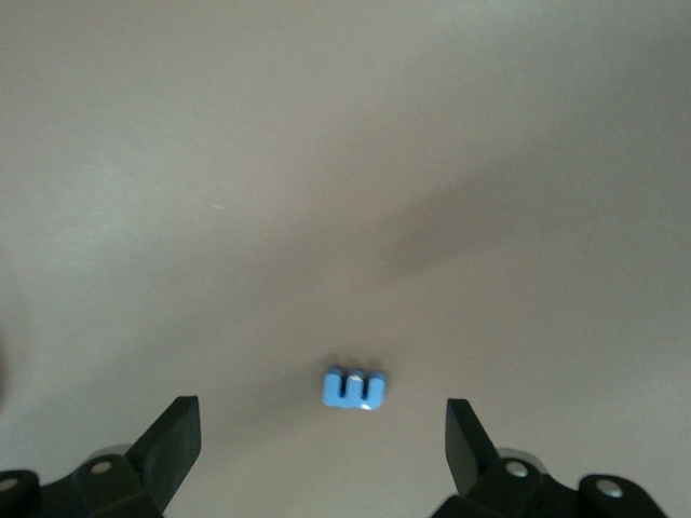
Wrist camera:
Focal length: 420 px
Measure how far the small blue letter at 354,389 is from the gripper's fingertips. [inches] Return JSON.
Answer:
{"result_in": 3.8}
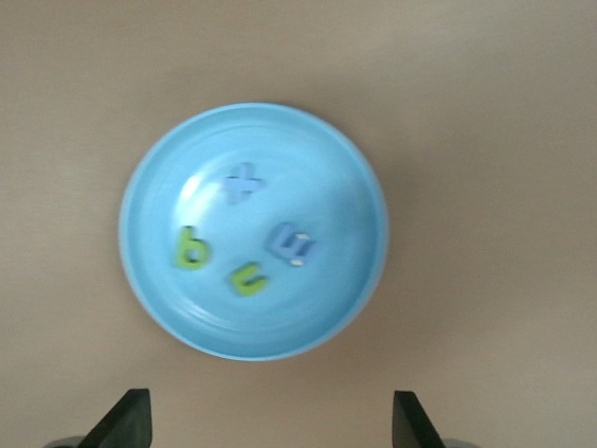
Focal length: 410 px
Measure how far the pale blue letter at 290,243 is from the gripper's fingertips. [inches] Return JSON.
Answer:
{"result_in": 7.4}
